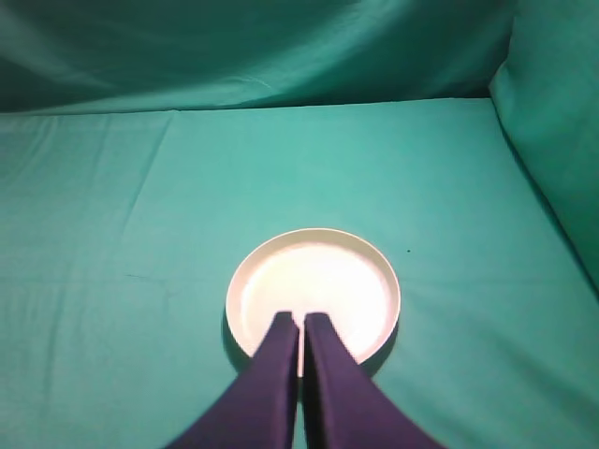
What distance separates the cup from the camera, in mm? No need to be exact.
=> The camera can't see the cup from here.
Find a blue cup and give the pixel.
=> I can't find the blue cup in this picture.
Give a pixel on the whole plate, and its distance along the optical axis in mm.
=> (346, 275), 529 mm
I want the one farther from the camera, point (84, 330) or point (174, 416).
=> Point (84, 330).
